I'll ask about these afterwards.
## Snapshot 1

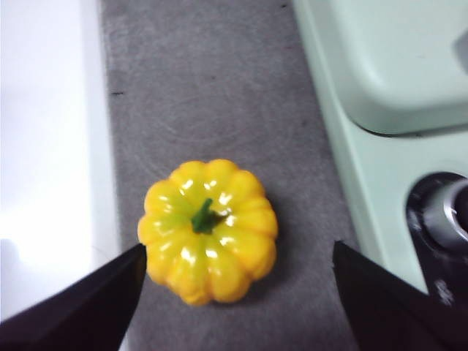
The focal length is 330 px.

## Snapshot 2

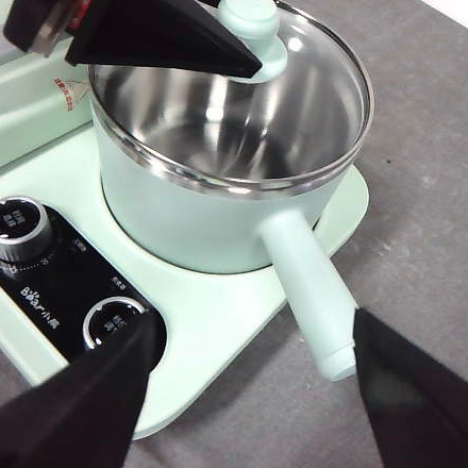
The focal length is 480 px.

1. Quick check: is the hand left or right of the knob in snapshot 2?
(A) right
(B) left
(A)
